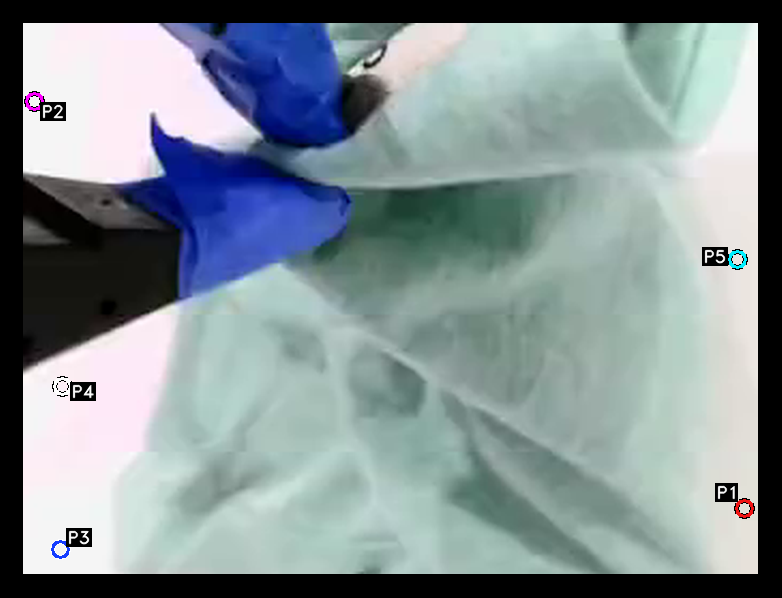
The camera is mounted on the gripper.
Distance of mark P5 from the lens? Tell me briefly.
The camera sees mark P5 at a depth of 0.148 metres.
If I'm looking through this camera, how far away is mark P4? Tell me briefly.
Mark P4 is at a depth of 0.258 metres.
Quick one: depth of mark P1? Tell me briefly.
The estimated depth of mark P1 from the camera is 0.139 metres.
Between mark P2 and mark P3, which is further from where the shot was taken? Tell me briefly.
Of mark P3 and mark P2, the camera is farther from mark P2.
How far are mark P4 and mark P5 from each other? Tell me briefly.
Going straight from mark P4 to mark P5 covers 0.198 metres.
